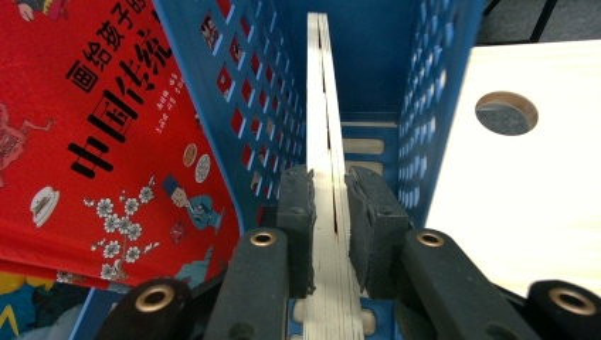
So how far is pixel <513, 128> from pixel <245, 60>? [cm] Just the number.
25.6
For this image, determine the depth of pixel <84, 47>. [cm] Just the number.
11.3
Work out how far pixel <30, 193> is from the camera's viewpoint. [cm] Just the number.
9.8
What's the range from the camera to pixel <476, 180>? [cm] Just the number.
24.6
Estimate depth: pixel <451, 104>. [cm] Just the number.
9.0
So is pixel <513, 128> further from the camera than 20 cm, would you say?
Yes.
